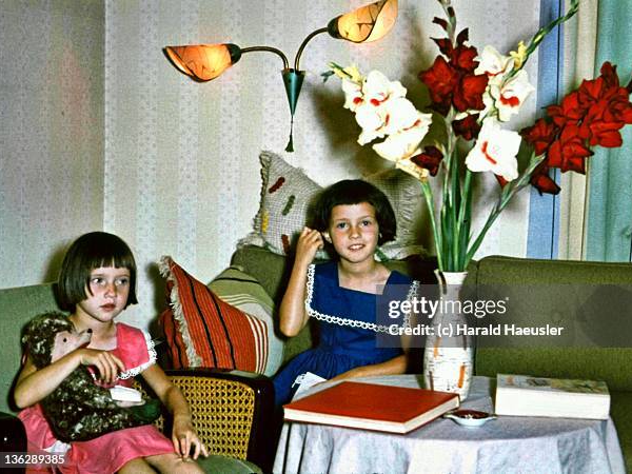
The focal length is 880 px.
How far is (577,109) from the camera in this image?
1.73 meters

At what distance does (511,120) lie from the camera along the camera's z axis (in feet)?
9.71

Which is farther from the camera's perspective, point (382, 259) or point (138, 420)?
point (382, 259)

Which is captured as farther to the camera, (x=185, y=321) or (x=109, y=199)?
(x=109, y=199)

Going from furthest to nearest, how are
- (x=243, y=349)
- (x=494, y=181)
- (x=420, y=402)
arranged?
(x=494, y=181)
(x=243, y=349)
(x=420, y=402)

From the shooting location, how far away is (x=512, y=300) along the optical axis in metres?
2.57

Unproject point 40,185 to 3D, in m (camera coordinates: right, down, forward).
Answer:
(-0.87, -0.16, 2.78)

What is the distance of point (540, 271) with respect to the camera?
8.43 ft

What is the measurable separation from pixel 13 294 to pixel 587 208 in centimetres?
180

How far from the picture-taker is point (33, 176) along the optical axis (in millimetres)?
2725

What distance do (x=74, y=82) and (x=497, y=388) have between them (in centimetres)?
195

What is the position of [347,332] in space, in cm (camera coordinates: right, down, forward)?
(9, 27, 253)

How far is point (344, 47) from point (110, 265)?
145cm

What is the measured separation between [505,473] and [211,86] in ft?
6.89

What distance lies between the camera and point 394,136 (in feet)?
5.90

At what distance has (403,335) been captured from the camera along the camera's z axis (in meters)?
2.43

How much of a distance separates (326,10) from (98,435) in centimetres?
183

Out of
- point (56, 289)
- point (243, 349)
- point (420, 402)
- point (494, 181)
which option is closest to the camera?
point (420, 402)

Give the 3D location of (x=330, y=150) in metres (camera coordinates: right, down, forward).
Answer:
(0.05, -0.31, 3.16)

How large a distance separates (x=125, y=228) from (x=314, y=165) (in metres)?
0.78

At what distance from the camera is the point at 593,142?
5.65 feet

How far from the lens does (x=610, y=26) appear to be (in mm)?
2799

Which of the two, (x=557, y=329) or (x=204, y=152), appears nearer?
(x=557, y=329)
